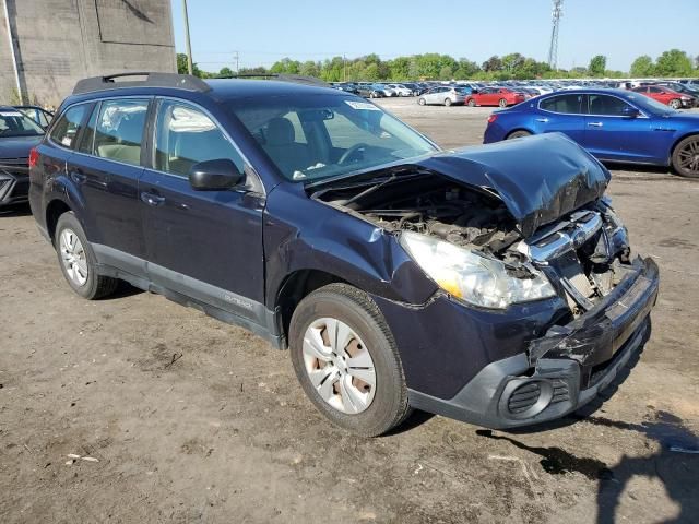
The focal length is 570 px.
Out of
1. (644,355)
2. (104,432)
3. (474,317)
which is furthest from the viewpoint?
(644,355)

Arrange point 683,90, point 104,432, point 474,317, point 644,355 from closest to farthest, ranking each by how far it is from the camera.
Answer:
point 474,317 < point 104,432 < point 644,355 < point 683,90

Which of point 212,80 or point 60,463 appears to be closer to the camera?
point 60,463

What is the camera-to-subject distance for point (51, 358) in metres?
4.02

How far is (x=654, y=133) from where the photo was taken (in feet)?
34.2

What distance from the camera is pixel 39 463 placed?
114 inches

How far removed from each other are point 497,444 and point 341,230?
137 cm

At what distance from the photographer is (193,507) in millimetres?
2580

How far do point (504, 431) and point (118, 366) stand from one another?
2.55 m

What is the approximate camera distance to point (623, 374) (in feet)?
11.8

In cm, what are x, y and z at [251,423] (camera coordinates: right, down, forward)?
(-55, 90, 321)

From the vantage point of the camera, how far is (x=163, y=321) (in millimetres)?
4617

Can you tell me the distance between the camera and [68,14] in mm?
29938

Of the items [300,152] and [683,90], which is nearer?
[300,152]

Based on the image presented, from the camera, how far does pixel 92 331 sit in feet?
14.6

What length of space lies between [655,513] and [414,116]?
2928 centimetres

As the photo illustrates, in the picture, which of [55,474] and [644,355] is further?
[644,355]

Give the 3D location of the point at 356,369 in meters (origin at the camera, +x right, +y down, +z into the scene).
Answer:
(0.04, 0.55, 2.94)

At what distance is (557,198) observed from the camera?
3.04 metres

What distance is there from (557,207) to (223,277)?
6.56ft

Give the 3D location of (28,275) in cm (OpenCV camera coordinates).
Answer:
(-322, 14, 575)

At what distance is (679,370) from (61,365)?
13.4 ft

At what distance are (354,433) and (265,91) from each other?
2.37m
